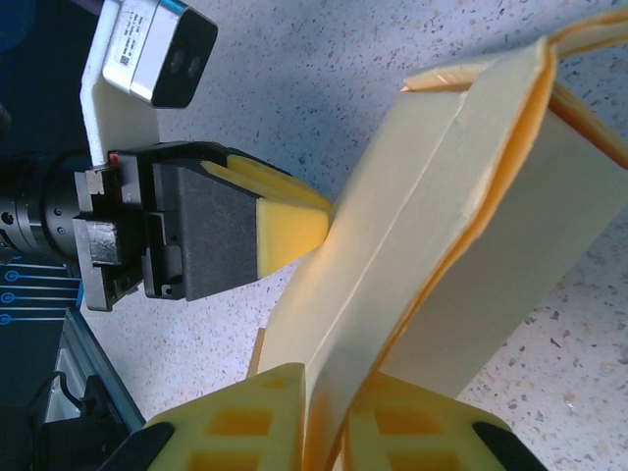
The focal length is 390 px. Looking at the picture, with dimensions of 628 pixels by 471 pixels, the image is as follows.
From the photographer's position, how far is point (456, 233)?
6.0 centimetres

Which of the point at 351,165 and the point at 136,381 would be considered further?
the point at 136,381

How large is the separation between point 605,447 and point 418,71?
0.488 ft

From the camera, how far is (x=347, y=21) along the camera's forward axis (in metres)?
0.249

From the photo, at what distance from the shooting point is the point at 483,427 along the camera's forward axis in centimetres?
6.2

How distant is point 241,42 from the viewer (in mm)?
347

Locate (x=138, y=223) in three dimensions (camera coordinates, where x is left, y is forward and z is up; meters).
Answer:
(0.075, 0.163, 0.007)

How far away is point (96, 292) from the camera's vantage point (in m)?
0.157

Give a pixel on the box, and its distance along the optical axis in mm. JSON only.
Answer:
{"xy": [461, 227], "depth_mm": 60}

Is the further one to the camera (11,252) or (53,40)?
(53,40)

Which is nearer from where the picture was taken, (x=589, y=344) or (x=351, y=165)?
(x=589, y=344)

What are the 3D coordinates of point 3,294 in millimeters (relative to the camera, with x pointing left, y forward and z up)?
(501, 610, -89)

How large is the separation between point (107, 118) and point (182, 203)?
52 mm

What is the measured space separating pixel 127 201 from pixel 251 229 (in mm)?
54

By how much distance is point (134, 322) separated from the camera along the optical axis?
17.43 inches

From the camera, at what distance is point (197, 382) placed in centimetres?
32.5

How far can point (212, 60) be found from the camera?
38.6 cm
